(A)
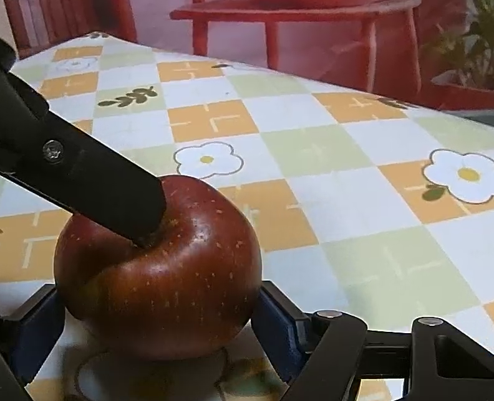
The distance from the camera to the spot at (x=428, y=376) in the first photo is 7.1cm.
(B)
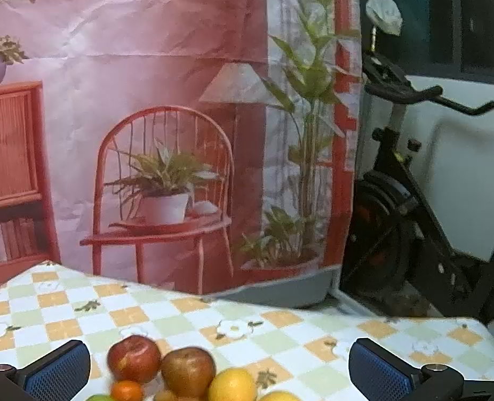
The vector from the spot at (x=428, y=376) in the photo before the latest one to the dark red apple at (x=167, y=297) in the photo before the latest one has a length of 6.9cm.
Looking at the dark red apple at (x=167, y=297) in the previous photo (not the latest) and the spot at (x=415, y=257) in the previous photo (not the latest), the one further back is the spot at (x=415, y=257) in the previous photo (not the latest).
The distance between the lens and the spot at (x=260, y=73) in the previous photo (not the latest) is 39.1cm.
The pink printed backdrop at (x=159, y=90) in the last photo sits 102.5cm from the camera.
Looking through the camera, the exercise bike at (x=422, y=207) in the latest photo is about 130.6cm away.
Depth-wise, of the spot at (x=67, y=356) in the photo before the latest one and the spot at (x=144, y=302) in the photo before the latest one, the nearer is the spot at (x=144, y=302) in the photo before the latest one.
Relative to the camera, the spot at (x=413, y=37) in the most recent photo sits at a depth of 170.4cm.
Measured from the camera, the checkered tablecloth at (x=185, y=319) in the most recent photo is 61.3cm away.
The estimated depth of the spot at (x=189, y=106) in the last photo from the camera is 108.0cm.
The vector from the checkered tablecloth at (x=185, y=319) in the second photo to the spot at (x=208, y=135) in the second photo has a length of 64.3cm.
